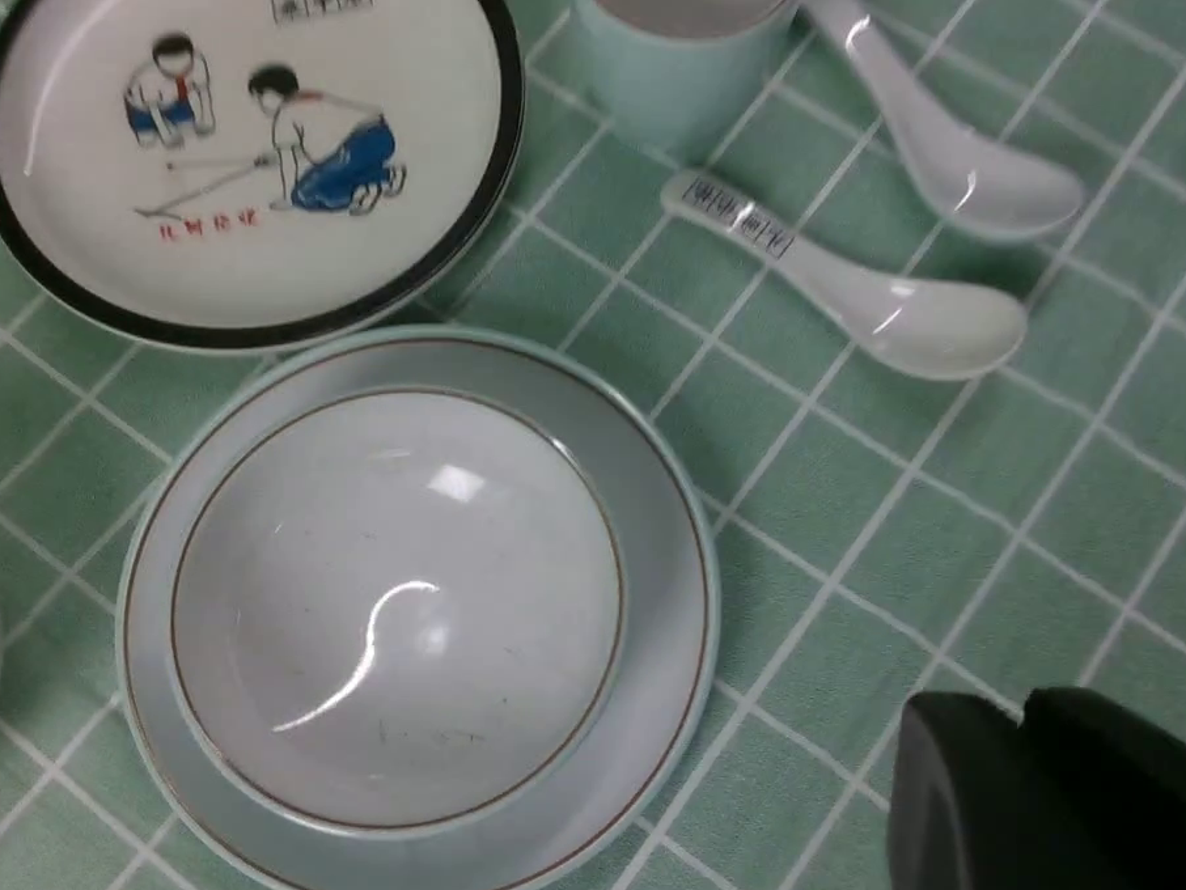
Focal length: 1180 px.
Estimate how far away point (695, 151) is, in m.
0.427
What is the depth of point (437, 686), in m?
0.354
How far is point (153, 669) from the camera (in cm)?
35.0
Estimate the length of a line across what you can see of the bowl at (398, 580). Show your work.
True size ≈ 12.6 cm
Edge pixels: (174, 647), (621, 580)
Apparent size = √((621 - 174)² + (647 - 580)²) = 452 px
